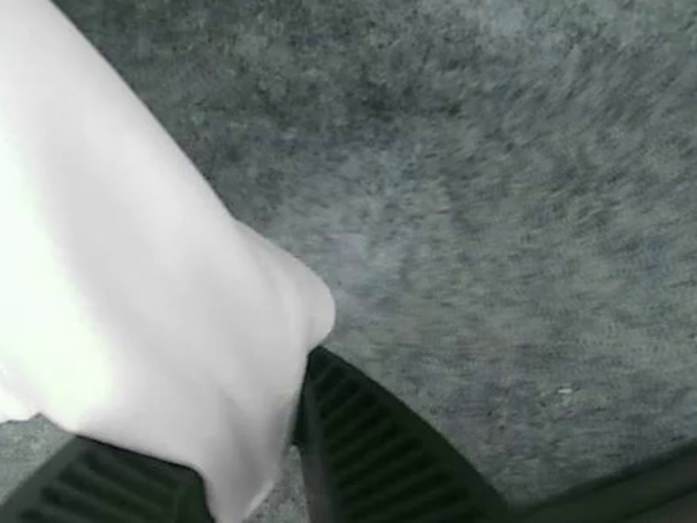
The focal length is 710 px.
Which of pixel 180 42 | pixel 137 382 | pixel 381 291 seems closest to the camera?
pixel 137 382

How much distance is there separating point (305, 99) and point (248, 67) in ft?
0.050

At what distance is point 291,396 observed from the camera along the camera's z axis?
4.77 inches

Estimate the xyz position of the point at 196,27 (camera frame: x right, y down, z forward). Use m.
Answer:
(-0.035, -0.054, 0.161)

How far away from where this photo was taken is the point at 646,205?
187 millimetres

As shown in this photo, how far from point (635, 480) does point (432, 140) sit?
120 mm

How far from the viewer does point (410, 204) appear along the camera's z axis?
18.2 centimetres

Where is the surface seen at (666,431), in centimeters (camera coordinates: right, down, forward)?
(9.2, 4.9, 21.5)

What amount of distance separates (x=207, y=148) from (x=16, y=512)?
10.5 centimetres

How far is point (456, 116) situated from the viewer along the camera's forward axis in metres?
0.173

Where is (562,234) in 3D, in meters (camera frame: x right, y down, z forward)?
(0.055, -0.007, 0.188)

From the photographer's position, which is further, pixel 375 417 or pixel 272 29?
pixel 272 29

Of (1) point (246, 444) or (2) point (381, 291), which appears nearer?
(1) point (246, 444)

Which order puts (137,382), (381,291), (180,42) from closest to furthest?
1. (137,382)
2. (180,42)
3. (381,291)

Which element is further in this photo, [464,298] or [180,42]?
[464,298]

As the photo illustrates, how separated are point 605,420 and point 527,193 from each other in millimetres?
75

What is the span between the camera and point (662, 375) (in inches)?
8.15

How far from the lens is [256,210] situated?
7.07 inches

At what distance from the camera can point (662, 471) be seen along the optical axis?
0.702 ft

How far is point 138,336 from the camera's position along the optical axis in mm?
108

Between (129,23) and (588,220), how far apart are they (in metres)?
0.123

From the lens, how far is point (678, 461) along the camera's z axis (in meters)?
0.214

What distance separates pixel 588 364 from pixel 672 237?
41mm
